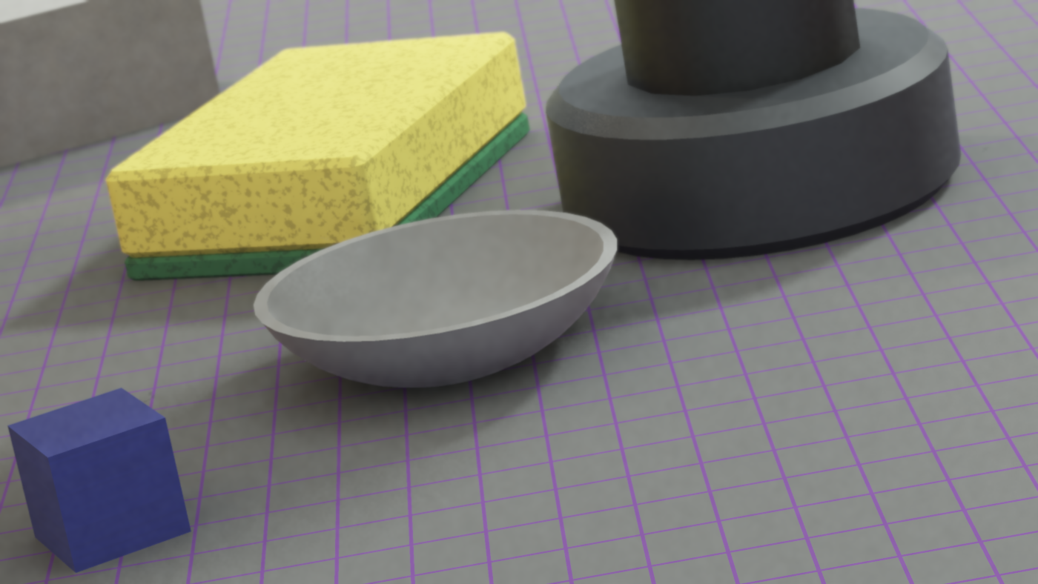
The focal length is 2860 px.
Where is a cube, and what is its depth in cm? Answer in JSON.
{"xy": [99, 479], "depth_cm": 55.2}
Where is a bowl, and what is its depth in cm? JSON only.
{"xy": [439, 294], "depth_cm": 65.7}
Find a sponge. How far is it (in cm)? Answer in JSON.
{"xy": [318, 155], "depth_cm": 70.0}
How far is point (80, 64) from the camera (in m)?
0.861
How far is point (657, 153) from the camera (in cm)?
65.7
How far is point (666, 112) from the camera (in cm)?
66.1
